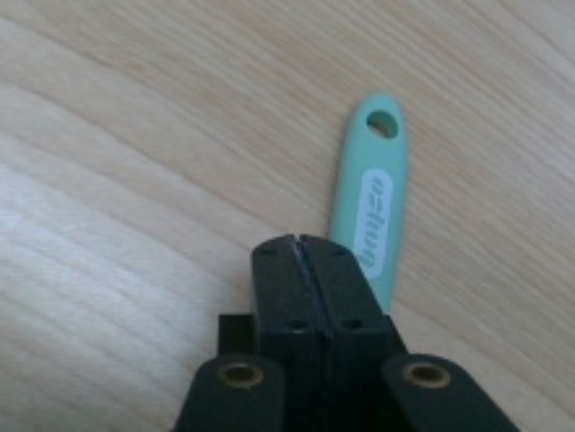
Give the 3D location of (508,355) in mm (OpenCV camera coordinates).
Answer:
(48, 31, 126)

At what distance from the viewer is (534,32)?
0.16m

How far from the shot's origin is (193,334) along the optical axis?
10.9cm

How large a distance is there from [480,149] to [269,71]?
5.5 centimetres

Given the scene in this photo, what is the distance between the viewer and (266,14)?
5.51 inches

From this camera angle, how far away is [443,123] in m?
0.14

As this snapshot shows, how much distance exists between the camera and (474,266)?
0.13 metres

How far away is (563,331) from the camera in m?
0.13

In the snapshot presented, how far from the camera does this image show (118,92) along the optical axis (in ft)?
0.40

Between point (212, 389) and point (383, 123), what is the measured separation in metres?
0.09

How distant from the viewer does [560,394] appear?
0.414 ft

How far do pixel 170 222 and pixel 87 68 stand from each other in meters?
0.04

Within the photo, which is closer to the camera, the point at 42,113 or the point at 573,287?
the point at 42,113

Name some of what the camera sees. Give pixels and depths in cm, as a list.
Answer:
- mint-green handle (373, 188): 12.9 cm

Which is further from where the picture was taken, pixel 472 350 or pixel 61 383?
pixel 472 350

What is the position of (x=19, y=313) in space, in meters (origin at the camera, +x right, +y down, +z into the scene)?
(-0.050, 0.018, 0.101)

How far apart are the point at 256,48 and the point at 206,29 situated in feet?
0.04

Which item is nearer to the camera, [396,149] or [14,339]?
[14,339]
